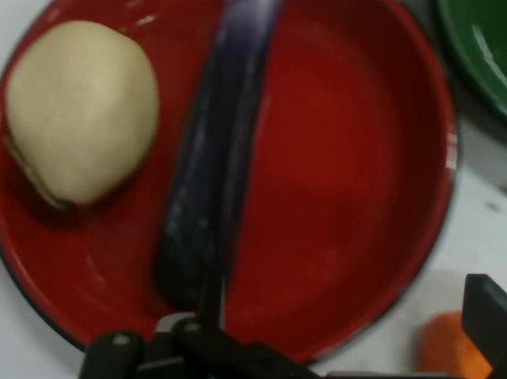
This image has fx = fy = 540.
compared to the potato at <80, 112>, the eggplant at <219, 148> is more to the right in this shot.
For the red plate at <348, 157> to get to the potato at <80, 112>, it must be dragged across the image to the left.
